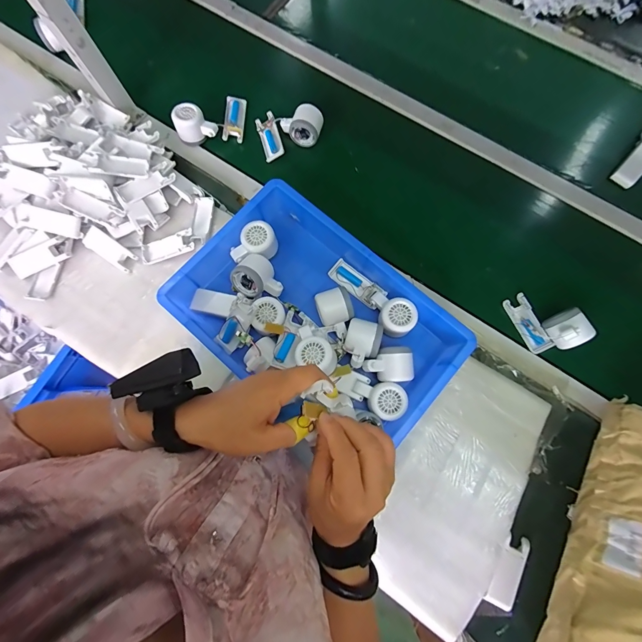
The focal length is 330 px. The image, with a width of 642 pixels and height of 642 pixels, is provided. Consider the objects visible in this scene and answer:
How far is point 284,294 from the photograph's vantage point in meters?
0.606

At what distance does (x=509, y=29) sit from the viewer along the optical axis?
28.96 inches

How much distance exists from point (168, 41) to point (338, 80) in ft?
1.289

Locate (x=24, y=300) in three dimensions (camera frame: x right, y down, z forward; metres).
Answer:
(-0.534, -0.036, 0.598)

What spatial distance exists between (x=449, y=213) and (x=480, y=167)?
0.114 m

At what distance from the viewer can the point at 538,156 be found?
71.9 cm

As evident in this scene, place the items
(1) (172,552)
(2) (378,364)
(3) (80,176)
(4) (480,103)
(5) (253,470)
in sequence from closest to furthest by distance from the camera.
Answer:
(1) (172,552) → (5) (253,470) → (2) (378,364) → (3) (80,176) → (4) (480,103)

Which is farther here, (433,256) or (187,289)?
(433,256)

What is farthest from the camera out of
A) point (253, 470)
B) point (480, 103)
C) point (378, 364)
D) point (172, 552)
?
point (480, 103)

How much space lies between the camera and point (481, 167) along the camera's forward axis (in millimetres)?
751

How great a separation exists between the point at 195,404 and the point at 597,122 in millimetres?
909

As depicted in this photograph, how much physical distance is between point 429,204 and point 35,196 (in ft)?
2.635

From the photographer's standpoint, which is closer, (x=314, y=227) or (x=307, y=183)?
(x=314, y=227)

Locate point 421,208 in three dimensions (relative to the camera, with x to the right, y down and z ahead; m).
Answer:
(0.248, -0.277, 0.818)

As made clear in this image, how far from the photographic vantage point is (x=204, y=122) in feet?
2.128

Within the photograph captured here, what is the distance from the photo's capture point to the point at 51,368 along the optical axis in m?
0.624

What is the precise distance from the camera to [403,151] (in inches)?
30.43

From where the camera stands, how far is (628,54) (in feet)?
2.381

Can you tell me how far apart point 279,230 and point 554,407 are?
56.4cm

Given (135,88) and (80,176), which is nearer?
(80,176)

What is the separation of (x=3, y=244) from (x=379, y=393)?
0.720m

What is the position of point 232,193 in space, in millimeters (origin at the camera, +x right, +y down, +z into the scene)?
(-173, -248, 650)

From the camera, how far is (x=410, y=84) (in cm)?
76.0
